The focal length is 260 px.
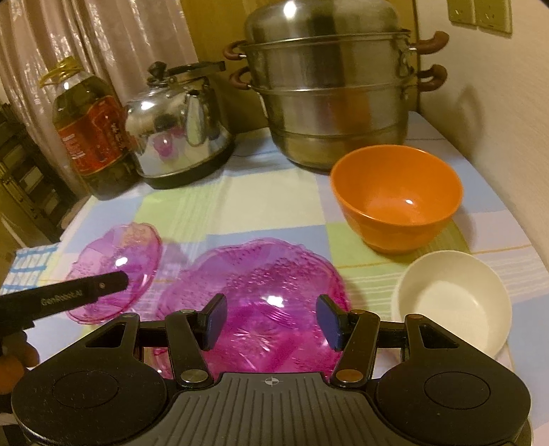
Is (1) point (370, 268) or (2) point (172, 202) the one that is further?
(2) point (172, 202)

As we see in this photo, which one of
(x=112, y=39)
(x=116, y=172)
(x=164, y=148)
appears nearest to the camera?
(x=164, y=148)

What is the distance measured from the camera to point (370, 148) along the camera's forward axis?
0.32 m

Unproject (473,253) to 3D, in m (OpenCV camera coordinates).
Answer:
(0.244, 0.034, 0.255)

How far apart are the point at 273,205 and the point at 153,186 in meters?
0.28

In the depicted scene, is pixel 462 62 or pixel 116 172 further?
pixel 116 172

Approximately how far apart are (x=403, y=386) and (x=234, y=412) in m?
0.04

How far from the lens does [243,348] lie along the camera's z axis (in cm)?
23.9

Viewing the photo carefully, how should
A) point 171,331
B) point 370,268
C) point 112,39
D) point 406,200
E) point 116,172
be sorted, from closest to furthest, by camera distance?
point 171,331
point 370,268
point 406,200
point 116,172
point 112,39

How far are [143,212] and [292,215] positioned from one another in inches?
11.53

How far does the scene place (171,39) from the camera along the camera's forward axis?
1.14m

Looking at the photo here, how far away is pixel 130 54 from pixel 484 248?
178.1 cm

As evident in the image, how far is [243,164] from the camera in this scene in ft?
1.67

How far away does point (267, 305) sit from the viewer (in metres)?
0.27

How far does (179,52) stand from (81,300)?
1.54 metres

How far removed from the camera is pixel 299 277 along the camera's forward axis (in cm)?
26.0

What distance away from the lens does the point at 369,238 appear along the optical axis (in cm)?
26.1

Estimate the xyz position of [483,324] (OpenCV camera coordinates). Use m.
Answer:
(0.214, 0.100, 0.191)

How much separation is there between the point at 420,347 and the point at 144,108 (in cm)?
52.7

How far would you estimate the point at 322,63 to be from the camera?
294 millimetres

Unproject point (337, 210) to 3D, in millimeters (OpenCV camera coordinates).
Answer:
(88, -17, 359)

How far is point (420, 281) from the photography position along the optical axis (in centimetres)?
23.2

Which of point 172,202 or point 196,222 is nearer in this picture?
point 196,222
